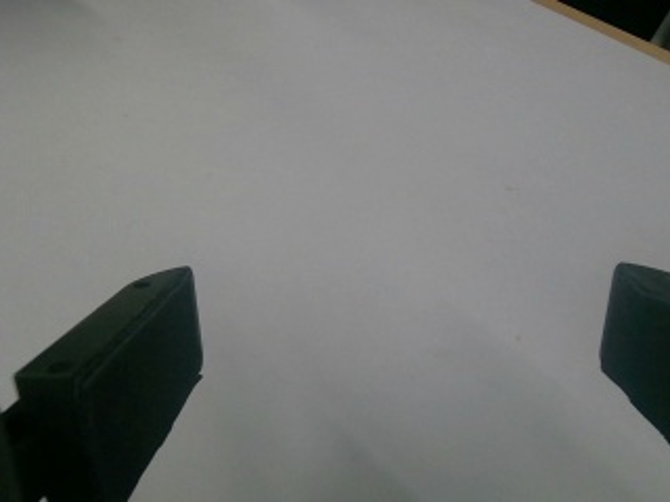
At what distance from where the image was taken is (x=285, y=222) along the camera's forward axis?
0.648 ft

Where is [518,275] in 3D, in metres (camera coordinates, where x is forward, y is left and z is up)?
(0.192, -0.079, -0.010)

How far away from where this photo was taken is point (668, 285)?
0.250 feet

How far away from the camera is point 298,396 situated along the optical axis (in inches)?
5.88

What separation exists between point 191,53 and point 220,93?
4.6 centimetres

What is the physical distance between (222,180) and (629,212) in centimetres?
20.5

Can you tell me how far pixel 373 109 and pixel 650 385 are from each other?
21.6 centimetres

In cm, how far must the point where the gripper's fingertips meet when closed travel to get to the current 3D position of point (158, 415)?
6.0

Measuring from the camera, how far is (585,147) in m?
0.262

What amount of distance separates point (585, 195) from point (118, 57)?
0.271 meters

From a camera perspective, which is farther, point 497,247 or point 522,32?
point 522,32

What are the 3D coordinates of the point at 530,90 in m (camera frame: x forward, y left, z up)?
(0.297, -0.131, 0.107)

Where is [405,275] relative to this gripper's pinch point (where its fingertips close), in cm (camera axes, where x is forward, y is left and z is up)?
(7.4, -1.3, -0.3)

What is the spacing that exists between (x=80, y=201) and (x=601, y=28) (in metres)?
0.444

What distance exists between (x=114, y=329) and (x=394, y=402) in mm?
104

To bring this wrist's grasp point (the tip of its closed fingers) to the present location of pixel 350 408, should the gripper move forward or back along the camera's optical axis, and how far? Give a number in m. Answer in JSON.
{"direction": "forward", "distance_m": 0.037}

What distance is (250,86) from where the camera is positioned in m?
0.262

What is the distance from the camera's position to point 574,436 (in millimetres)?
149

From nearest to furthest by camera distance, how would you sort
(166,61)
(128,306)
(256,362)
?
(128,306), (256,362), (166,61)

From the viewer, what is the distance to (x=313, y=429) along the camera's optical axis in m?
0.143

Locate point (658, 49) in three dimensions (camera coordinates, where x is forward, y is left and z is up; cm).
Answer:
(40.7, -30.4, 19.0)

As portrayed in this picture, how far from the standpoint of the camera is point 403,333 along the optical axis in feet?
0.551

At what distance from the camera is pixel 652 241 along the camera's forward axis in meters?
0.215

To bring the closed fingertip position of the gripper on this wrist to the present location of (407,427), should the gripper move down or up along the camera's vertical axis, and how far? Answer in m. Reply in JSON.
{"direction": "down", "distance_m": 0.051}

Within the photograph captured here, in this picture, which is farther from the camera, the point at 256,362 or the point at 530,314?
the point at 530,314

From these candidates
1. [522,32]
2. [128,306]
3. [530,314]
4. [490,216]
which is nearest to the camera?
[128,306]

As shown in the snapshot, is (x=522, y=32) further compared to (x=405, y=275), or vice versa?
(x=522, y=32)
